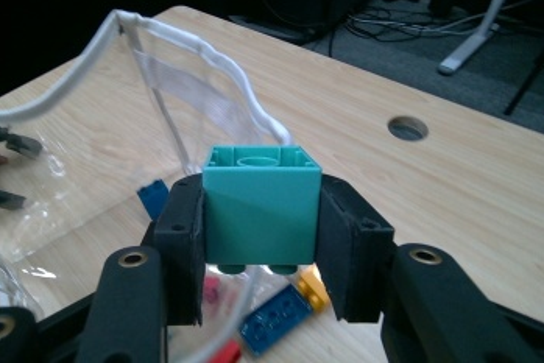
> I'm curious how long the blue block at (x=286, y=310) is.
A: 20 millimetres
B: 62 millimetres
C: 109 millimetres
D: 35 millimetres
B
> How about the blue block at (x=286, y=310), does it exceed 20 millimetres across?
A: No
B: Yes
B
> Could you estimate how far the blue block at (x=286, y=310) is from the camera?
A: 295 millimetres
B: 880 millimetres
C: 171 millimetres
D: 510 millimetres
A
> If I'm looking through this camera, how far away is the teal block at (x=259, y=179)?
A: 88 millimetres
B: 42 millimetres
A
